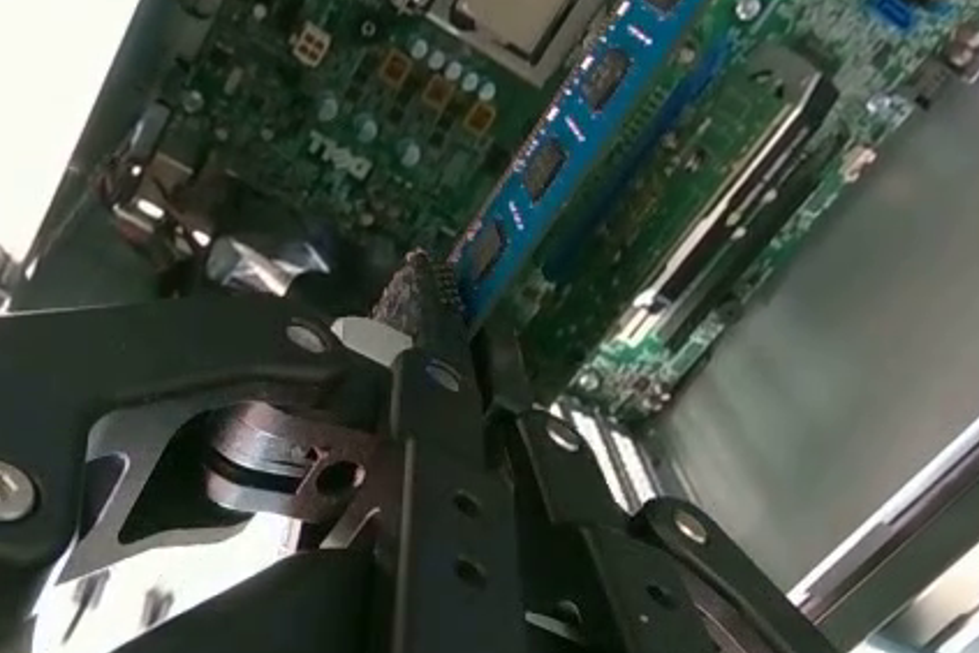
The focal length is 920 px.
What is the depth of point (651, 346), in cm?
39.7
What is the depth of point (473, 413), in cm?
12.1
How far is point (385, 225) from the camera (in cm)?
36.7
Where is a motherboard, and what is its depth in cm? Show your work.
Location: (443, 3)
Opposite edges: (163, 127), (899, 127)
Apparent size = 899 − 163 = 736 px
Real size ≈ 28.1 cm
Distance = focal length × real size ÷ apparent size = 920 × 28.1 ÷ 736 = 35.1 cm
